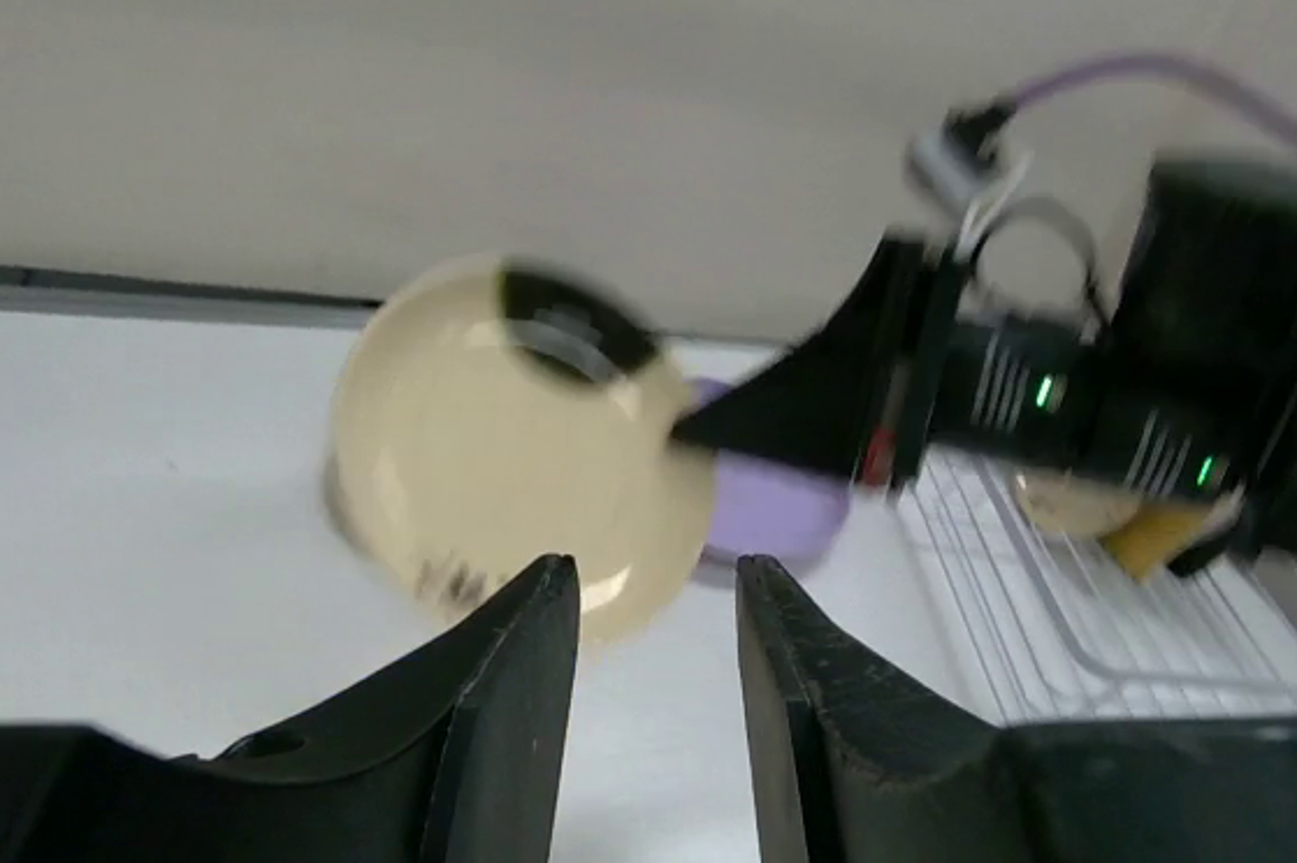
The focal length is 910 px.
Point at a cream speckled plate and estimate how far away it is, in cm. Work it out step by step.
Pixel: (483, 458)
Edges: (369, 323), (673, 595)
Size in pixels = sqrt((673 - 369)**2 + (595 - 323)**2) = 408 px
Real size ~ 14.7 cm
Distance from the camera = focal length * real size / size in pixels = 910 * 14.7 / 408 = 32.8 cm
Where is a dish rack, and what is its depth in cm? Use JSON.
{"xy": [1056, 636], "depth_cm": 68.1}
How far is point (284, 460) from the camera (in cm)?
57.5
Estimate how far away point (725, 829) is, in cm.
47.8
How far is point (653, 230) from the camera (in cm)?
78.6
